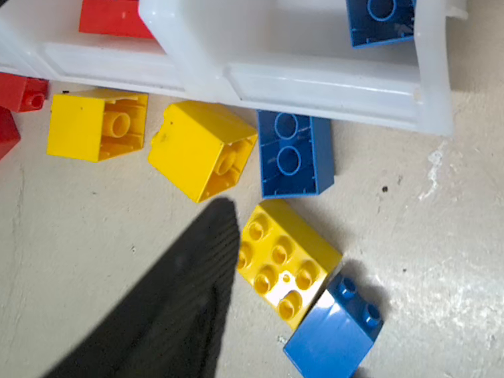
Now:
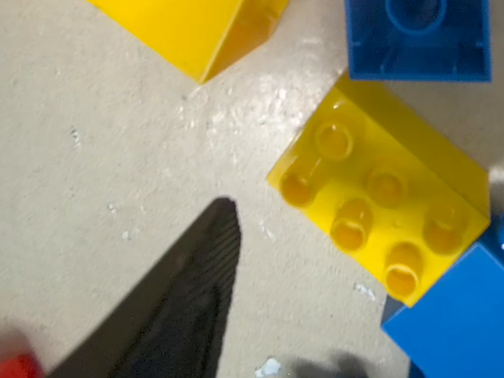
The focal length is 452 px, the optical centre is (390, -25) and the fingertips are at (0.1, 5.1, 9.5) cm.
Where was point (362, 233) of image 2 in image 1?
[269, 285]
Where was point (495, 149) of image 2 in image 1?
[346, 239]
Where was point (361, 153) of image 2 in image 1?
[268, 238]
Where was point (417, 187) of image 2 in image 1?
[294, 255]
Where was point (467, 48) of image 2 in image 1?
[310, 180]
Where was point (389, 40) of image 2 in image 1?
[279, 178]
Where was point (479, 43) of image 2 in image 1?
[313, 177]
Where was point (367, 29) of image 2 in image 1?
[269, 174]
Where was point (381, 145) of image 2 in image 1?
[277, 233]
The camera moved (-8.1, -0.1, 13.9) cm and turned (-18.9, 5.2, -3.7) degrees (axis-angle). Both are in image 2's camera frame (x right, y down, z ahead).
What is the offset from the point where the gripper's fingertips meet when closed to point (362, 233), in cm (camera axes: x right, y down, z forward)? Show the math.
Same point in image 1: (269, 285)
Lens distortion: small, but non-square pixels can throw off triangulation
Depth ≈ 11.1 cm
Right of the camera ≈ -0.7 cm
Down from the camera ≈ 5.9 cm
Offset = (right, down, depth) − fingertips = (-0.7, 5.9, 11.1) − (0.1, 5.1, 9.5) = (-0.8, 0.8, 1.6) cm
Would the fingertips close on that exact spot? maybe
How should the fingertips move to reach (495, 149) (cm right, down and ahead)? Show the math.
Same point in image 1: (346, 239)
Lens distortion: small
Corrected for the turn = (346, 239) rotated by (18.9, -5.2, 3.7) degrees = (301, 64)
Disparity in x = 301 − 495 = -194 px
Pixels from centre = 301 − 390 = -89 px
Depth = (focal length × move right − pixels from centre × move ahead) ÷ disparity = (452 × (-8.1) − (-89) × 13.9) ÷ (-194) = (-3661.2 − (-1237.1)) ÷ (-194) = -2424.1 ÷ (-194) = 12.5 cm
Right of the camera ≈ 2.9 cm
Down from the camera ≈ 4.5 cm
Offset = (right, down, depth) − fingertips = (2.9, 4.5, 12.5) − (0.1, 5.1, 9.5) = (2.8, -0.6, 3.0) cm
Would the fingertips close on that exact spot? no
